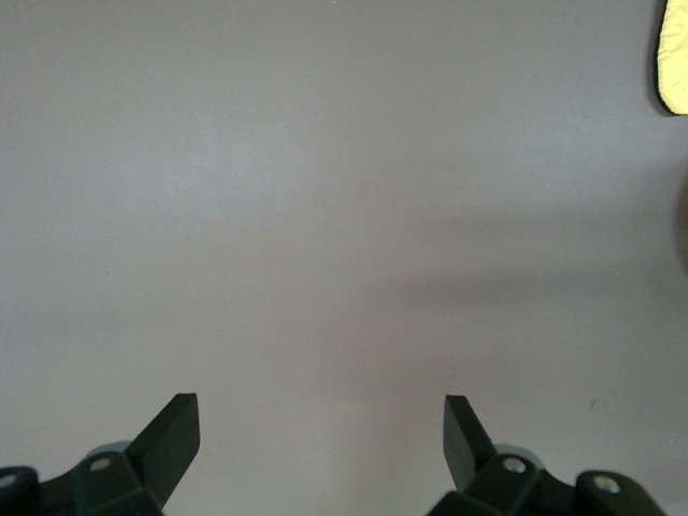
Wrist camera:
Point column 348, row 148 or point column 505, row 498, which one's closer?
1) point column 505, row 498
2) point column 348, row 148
1)
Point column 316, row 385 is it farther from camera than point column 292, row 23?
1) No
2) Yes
2)
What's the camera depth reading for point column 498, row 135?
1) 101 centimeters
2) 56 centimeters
2)
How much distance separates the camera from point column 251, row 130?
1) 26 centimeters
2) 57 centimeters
2)
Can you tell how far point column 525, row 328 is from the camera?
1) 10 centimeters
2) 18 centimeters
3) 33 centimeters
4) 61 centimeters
4)
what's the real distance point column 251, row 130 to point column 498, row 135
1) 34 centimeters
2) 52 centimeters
1)
